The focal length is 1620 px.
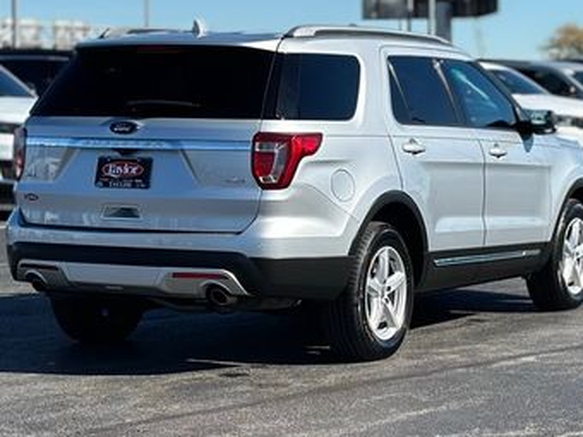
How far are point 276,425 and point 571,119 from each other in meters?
17.3

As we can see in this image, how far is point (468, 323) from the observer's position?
9.89 meters

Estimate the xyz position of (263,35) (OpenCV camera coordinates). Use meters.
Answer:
(-0.14, -0.91, 8.04)

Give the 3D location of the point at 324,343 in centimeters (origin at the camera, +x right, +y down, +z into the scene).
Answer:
(18, 69, 895)

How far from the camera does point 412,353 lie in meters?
8.67

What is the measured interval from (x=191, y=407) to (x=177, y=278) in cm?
73

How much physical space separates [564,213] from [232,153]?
3342mm

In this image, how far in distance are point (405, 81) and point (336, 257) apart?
1357mm

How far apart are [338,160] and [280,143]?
1.34 ft

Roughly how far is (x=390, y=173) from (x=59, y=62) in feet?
50.6

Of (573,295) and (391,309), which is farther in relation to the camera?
(573,295)

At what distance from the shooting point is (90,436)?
6.60 meters

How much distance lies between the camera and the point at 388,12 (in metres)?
74.3

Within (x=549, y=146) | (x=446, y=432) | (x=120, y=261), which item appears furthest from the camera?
(x=549, y=146)

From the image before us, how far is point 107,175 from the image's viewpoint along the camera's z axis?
794cm

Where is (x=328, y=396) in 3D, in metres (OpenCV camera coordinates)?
(0.17, 0.82, 7.43)

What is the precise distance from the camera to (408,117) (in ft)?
28.4

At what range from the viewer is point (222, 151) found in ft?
25.1

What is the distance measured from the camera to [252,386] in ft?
25.3

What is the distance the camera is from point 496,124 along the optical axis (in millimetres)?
9589

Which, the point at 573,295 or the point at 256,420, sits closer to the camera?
the point at 256,420

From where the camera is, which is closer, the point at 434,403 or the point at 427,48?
the point at 434,403

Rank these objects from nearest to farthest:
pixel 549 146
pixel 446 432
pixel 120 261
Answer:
1. pixel 446 432
2. pixel 120 261
3. pixel 549 146
